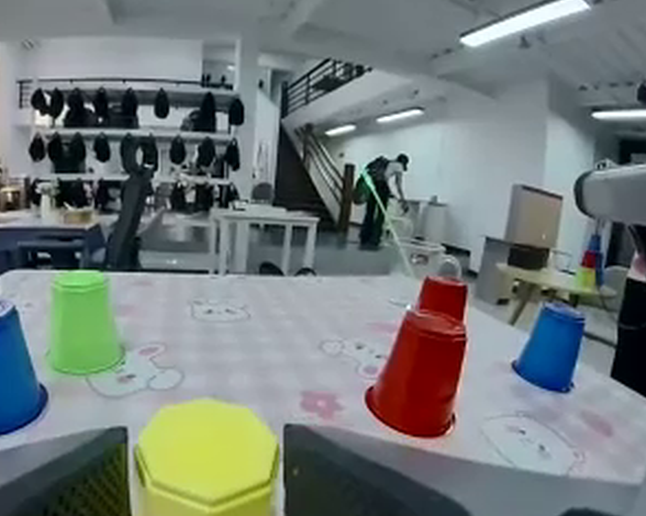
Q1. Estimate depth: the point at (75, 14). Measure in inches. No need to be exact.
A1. 93 in.

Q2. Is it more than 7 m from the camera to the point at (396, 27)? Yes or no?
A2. No.

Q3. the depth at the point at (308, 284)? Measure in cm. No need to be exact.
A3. 60 cm.

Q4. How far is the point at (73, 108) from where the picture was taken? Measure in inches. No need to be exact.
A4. 88 in.

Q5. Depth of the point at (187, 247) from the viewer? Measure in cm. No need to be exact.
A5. 350 cm.

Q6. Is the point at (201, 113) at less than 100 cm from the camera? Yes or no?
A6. No.

